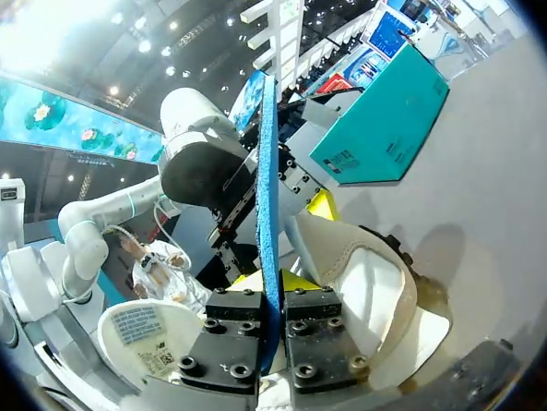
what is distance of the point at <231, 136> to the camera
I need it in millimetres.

Roughly 251 millimetres.

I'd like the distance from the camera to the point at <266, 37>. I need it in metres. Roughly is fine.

Roughly 4.74 metres.

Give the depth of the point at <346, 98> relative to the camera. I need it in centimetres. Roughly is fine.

Roughly 240 centimetres.

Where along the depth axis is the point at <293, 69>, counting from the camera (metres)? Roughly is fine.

Roughly 6.12 metres.

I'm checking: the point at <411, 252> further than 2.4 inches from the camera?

Yes.

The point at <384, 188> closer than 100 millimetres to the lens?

No.

